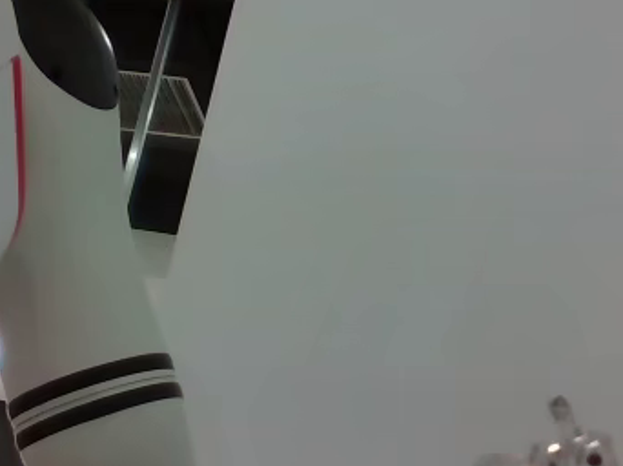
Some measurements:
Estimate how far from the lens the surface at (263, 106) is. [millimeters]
Around 849 mm

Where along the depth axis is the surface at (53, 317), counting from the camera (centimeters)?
Around 43.4 cm

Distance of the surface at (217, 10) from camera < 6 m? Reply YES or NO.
YES

